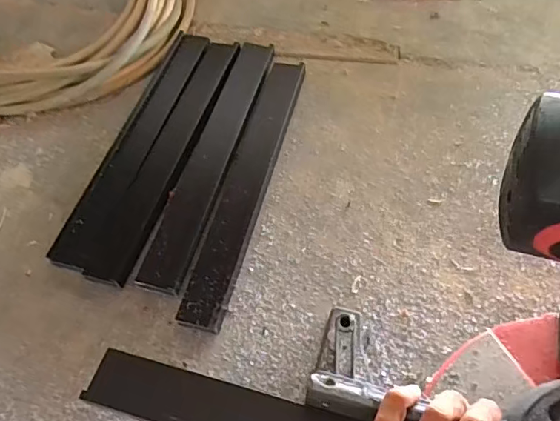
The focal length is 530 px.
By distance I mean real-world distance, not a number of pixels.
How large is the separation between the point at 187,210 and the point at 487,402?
0.36 meters

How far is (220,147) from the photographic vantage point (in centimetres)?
64.0

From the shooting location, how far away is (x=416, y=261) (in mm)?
564

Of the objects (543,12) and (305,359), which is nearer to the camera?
(305,359)

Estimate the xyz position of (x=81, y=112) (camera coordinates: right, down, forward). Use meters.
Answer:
(-0.266, -0.132, 0.706)

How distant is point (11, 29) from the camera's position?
822 millimetres

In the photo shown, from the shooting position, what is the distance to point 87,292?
1.850 ft

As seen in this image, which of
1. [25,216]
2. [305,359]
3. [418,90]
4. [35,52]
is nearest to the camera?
[305,359]

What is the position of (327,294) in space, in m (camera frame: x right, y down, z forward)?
(0.049, 0.088, 0.550)

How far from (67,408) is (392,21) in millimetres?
649

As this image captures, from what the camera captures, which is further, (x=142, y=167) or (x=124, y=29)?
(x=124, y=29)

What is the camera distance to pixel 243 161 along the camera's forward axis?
2.079ft

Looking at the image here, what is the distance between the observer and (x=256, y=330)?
1.749 feet

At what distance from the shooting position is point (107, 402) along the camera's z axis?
0.43 metres

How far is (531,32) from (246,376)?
2.013 feet

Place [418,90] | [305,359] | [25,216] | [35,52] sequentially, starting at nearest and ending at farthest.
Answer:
1. [305,359]
2. [25,216]
3. [418,90]
4. [35,52]

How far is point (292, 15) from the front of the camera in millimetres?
787

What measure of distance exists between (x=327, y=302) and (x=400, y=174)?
18.7cm

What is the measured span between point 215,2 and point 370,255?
18.78 inches

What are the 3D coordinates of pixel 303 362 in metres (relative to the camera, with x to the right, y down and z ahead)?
(0.023, 0.148, 0.511)

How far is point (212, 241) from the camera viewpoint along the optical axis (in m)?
0.57

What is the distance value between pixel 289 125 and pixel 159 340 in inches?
12.19
